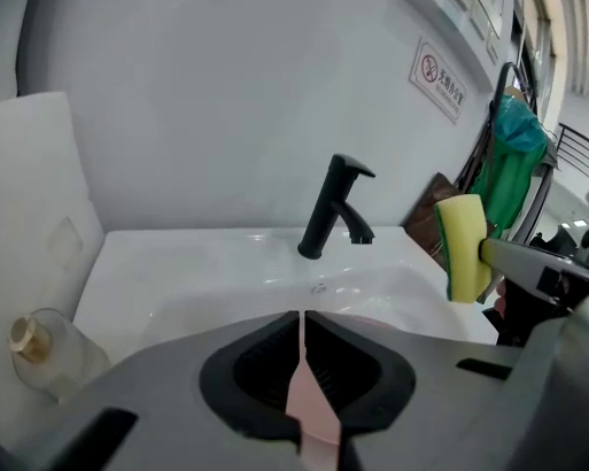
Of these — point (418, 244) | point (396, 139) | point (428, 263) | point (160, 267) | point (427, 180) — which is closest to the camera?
point (160, 267)

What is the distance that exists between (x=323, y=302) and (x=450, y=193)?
20.23 inches

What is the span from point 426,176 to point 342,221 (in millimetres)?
306

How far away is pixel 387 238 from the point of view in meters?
0.429

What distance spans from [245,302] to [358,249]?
25.1 centimetres

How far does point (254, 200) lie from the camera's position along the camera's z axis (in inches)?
12.46

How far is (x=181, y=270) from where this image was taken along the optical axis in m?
0.222

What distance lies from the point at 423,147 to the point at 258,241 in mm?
466

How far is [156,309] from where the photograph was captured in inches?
7.00

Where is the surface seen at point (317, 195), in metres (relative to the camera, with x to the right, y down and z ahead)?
(0.048, -0.083, 0.355)

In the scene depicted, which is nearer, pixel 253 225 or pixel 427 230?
pixel 253 225

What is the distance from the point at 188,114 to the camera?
19.2 centimetres

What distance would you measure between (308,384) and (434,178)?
24.41 inches

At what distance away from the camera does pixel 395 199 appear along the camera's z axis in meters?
0.439

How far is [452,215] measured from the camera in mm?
107

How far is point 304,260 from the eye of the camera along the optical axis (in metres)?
0.304

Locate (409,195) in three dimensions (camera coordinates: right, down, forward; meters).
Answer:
(0.341, -0.116, 0.451)

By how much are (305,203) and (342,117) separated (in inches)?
7.16

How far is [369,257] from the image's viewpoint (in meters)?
0.354

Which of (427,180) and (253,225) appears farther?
(427,180)

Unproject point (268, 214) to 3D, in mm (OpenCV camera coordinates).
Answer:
(-53, -43, 345)

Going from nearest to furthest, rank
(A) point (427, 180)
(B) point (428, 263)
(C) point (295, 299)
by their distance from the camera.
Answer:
(C) point (295, 299) → (B) point (428, 263) → (A) point (427, 180)

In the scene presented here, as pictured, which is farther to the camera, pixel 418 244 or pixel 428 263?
pixel 418 244
